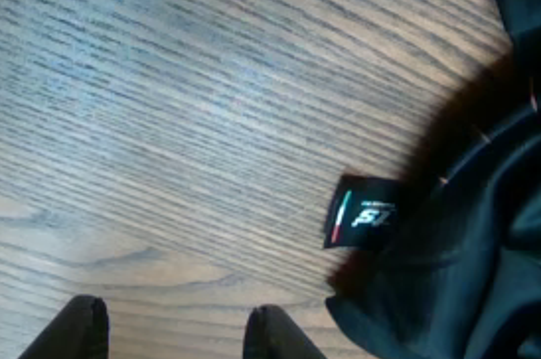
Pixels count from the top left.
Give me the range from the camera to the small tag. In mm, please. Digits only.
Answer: 200
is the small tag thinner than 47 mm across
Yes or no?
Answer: yes
